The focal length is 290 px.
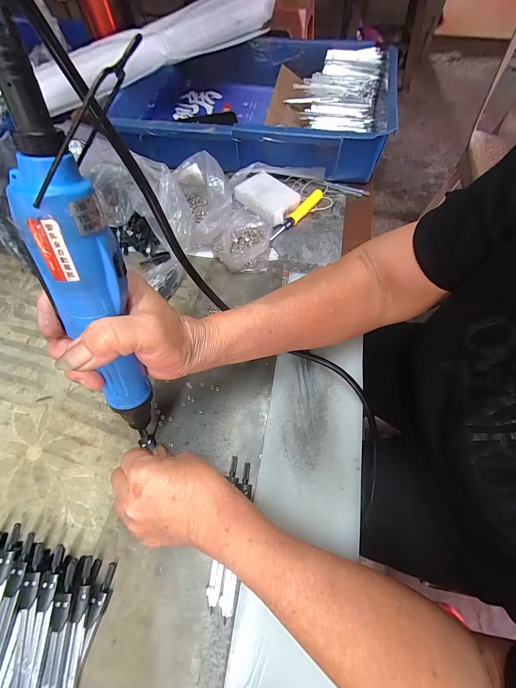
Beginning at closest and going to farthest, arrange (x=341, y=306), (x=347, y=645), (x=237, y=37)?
1. (x=347, y=645)
2. (x=341, y=306)
3. (x=237, y=37)

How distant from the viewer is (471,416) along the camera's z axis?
223mm

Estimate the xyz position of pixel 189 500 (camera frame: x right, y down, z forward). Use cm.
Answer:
(-5.1, 11.6, 21.8)

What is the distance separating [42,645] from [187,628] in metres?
0.10

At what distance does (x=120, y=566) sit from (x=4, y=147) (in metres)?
0.49

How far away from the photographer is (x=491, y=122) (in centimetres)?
159.6

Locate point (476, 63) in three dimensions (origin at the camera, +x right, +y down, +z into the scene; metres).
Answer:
(1.109, -1.424, 1.495)

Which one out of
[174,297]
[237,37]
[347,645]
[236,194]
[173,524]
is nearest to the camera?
[347,645]

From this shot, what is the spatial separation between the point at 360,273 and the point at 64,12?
1.95 m

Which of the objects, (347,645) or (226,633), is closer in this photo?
(347,645)

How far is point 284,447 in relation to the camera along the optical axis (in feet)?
0.94

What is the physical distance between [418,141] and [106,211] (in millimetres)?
1564

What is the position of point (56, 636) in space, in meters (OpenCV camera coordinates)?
(-0.147, 0.214, 0.215)

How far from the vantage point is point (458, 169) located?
96.6cm

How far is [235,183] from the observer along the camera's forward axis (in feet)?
1.43

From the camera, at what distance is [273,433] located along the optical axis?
0.29 metres

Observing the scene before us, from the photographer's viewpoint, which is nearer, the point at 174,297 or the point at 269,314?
the point at 269,314

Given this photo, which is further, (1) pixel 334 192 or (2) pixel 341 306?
(1) pixel 334 192

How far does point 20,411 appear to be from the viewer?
31.9cm

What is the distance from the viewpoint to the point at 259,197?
0.41 m

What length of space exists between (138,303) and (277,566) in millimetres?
196

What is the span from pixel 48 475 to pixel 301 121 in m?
0.59

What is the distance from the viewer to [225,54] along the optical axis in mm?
492
